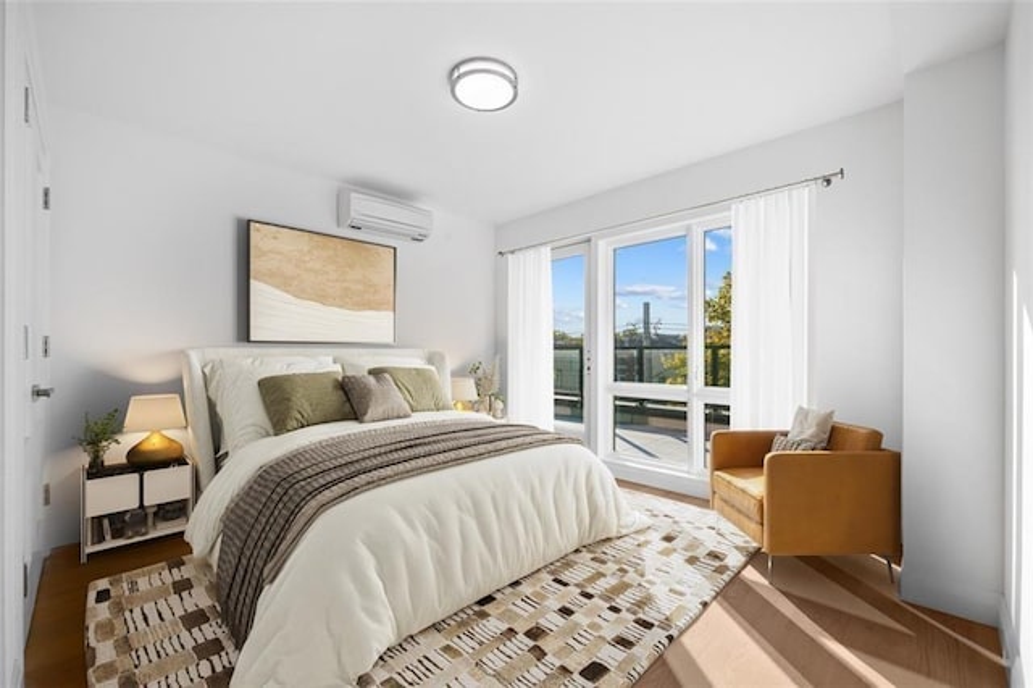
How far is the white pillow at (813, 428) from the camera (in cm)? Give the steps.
Endpoints: (817, 408), (806, 446)
Actual span ≈ 20.9 cm
Apparent span = √((817 − 806)² + (446 − 408)²) = 40 px
Focal length ≈ 470 px
Distance = focal length × actual span / apparent span = 470 × 20.9 / 40 = 245.6 cm
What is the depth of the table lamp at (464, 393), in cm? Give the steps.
Endpoints: (464, 376), (464, 410)
Actual span ≈ 30.7 cm
Apparent span = 410 − 376 = 34 px
Distance = focal length × actual span / apparent span = 470 × 30.7 / 34 = 424.4 cm
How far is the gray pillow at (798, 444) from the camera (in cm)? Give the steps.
Endpoints: (771, 446), (819, 446)
Actual span ≈ 25.4 cm
Apparent span = 819 − 771 = 48 px
Distance = focal length × actual span / apparent span = 470 × 25.4 / 48 = 248.7 cm
